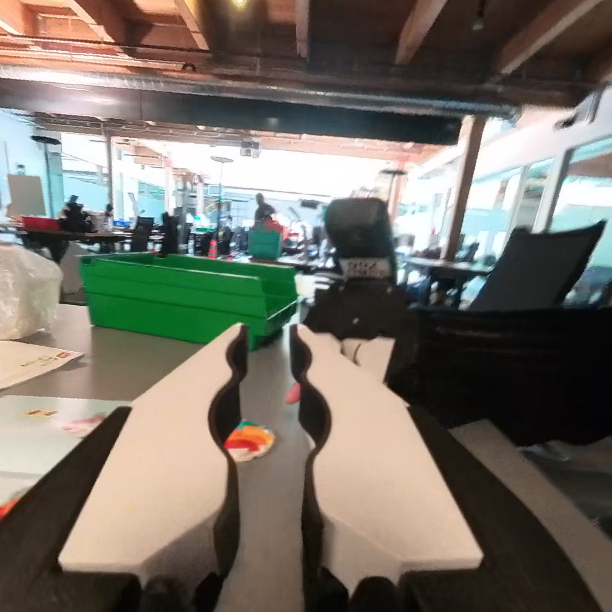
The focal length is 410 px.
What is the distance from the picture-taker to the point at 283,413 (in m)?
0.373

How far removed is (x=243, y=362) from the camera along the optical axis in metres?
0.124

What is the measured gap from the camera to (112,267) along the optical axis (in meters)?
0.567

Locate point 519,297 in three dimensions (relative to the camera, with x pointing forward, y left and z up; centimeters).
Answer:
(99.0, -47.9, -0.1)

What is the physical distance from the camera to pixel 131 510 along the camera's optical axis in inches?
2.51

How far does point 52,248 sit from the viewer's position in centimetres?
441.3

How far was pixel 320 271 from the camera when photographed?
4.138 metres

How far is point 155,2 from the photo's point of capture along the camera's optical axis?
549.3cm

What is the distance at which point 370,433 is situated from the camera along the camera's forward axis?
0.086m

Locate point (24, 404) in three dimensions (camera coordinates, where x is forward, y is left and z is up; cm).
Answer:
(32.0, 24.2, -8.7)

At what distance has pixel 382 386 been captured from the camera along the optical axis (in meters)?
0.103

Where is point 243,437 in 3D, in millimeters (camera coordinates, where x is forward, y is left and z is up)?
(301, 50, -106)
